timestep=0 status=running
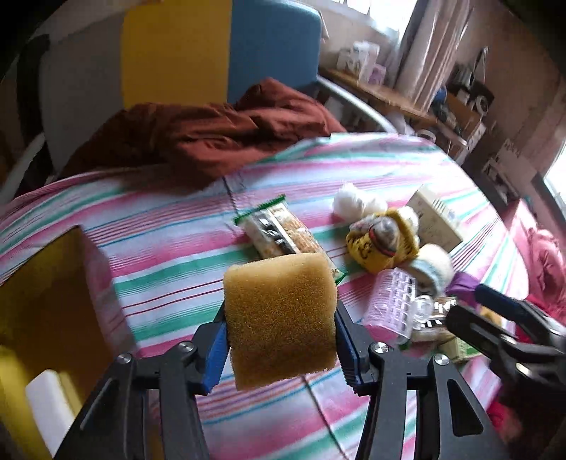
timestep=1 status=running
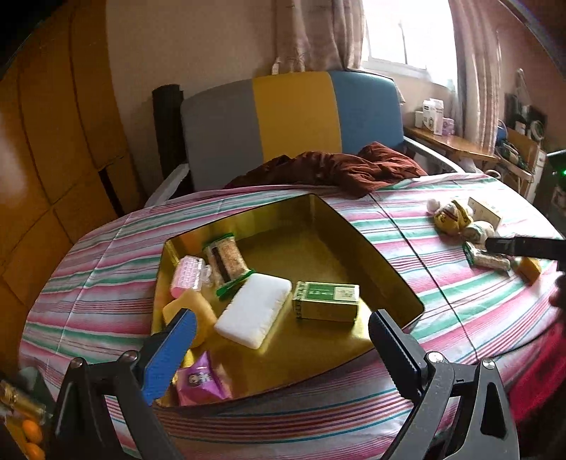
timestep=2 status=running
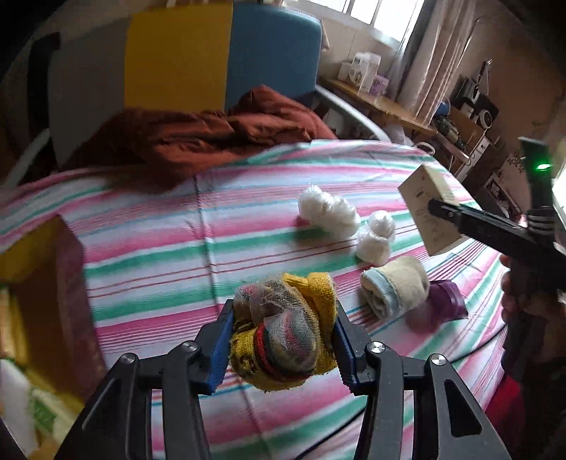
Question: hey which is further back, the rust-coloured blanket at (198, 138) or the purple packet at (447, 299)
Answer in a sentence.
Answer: Between the rust-coloured blanket at (198, 138) and the purple packet at (447, 299), the object deeper in the scene is the rust-coloured blanket.

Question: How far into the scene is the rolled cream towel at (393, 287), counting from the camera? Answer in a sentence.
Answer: The camera's distance to the rolled cream towel at (393, 287) comes out to 7.1 inches.

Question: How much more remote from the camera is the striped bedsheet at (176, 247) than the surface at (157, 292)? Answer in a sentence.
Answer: Compared with the surface at (157, 292), the striped bedsheet at (176, 247) is farther from the lens by 1.2 inches.

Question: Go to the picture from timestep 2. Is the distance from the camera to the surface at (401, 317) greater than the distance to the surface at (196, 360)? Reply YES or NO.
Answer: YES

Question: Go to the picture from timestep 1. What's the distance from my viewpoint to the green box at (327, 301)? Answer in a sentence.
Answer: The distance from the camera to the green box at (327, 301) is 8.7 inches.

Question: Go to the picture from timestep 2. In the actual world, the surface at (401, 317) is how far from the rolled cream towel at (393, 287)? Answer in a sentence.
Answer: In the real scene, the surface at (401, 317) and the rolled cream towel at (393, 287) are separated by 2.1 inches, point to point.

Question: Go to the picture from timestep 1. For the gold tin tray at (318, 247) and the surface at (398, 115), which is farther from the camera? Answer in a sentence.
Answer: Of the gold tin tray at (318, 247) and the surface at (398, 115), the camera is farther from the surface at (398, 115).

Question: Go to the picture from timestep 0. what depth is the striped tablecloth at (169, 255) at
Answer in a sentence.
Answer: The distance between the lens and the striped tablecloth at (169, 255) is 7.3 inches.

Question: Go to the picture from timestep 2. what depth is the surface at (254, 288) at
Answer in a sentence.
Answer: Seen from the camera, the surface at (254, 288) lies at a depth of 4.2 inches.

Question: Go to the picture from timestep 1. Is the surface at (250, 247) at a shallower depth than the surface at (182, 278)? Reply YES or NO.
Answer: NO

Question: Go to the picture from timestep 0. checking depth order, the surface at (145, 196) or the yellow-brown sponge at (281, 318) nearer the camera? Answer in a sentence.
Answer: For the surface at (145, 196) versus the yellow-brown sponge at (281, 318), closer to the camera is the yellow-brown sponge at (281, 318).

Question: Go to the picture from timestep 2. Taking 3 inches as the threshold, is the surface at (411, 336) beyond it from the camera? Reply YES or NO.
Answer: YES

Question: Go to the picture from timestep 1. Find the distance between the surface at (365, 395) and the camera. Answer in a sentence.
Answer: The z-distance from the camera to the surface at (365, 395) is 6.6 inches.

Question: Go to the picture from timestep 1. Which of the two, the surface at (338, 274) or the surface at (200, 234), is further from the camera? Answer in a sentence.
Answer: From the camera's viewpoint, the farther of the surface at (338, 274) and the surface at (200, 234) is the surface at (200, 234).

